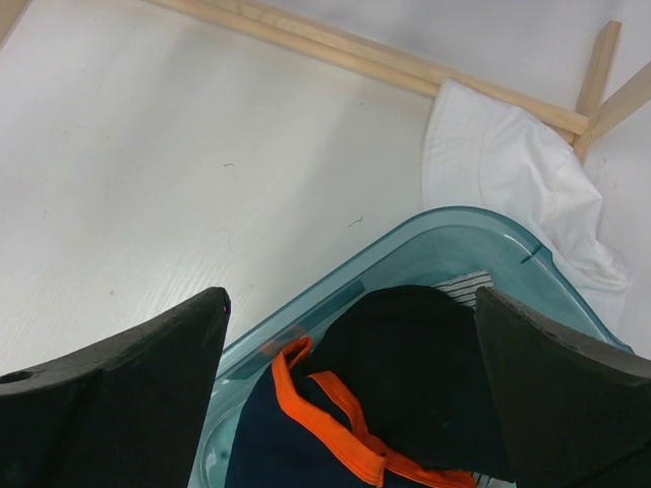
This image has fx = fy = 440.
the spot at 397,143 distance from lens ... 17.0 inches
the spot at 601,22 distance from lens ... 17.7 inches
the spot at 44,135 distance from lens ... 17.7 inches
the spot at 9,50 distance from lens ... 18.6 inches
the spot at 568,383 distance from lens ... 3.2 inches
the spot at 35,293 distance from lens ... 16.4 inches
